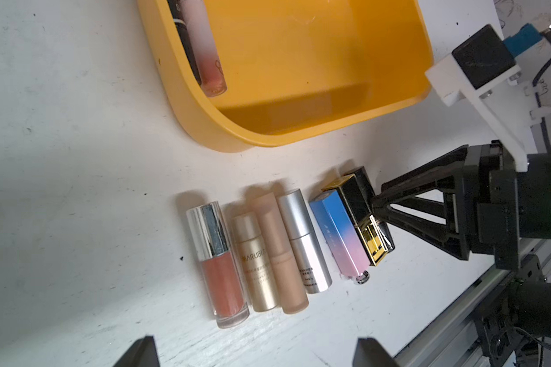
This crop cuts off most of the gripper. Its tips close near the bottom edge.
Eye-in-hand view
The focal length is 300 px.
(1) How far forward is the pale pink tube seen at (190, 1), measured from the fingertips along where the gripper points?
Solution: 17.6 cm
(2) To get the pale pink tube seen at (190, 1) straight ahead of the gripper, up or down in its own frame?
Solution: up
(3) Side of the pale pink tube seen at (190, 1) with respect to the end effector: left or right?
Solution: left
